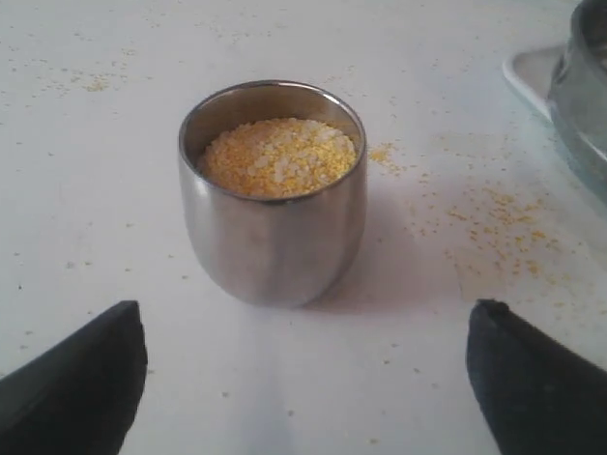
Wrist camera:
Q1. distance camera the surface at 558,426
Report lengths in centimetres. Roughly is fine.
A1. 8 centimetres

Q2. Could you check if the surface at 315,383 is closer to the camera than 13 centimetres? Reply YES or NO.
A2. NO

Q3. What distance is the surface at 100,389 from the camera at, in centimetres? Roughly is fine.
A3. 10 centimetres

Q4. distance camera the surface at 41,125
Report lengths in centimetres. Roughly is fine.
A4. 28 centimetres

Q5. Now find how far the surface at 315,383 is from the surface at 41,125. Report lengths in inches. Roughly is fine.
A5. 9 inches

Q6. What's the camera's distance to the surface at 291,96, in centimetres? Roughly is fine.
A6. 19 centimetres

